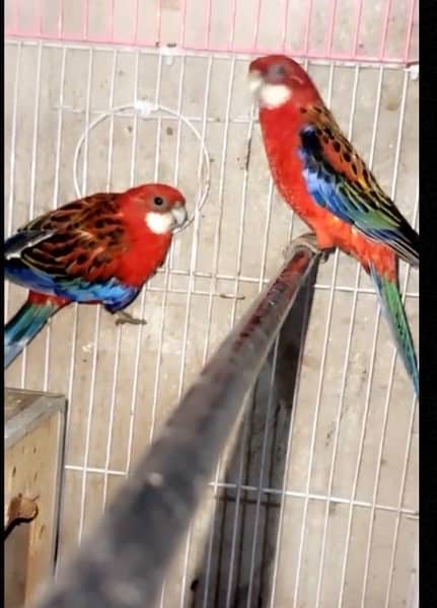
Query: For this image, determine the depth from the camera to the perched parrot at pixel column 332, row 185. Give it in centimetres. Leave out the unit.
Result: 88.6
